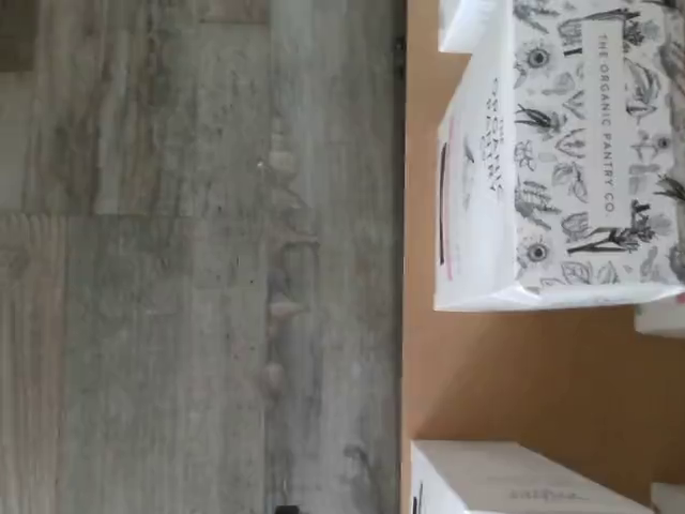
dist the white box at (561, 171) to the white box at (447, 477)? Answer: ~13.4 cm
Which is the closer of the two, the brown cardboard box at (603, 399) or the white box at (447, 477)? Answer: The white box
